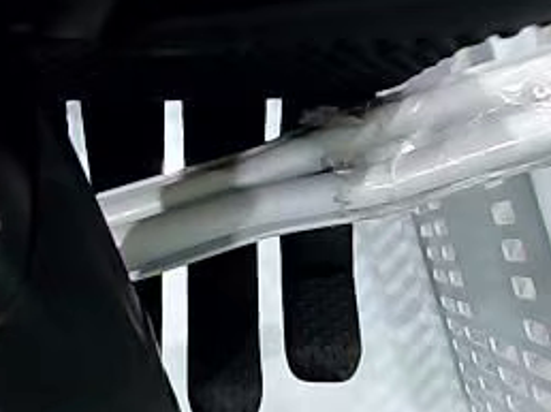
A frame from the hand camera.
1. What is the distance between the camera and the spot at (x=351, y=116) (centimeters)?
10.8cm.
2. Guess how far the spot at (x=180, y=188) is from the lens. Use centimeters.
Maybe 10.2cm.
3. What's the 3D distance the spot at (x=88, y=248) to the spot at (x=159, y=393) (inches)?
The distance is about 0.9in.
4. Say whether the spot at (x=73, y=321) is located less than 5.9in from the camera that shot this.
Yes
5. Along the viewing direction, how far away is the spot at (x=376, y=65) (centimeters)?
It's about 7.7cm away.
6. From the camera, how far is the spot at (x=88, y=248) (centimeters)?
It's 6.3cm away.
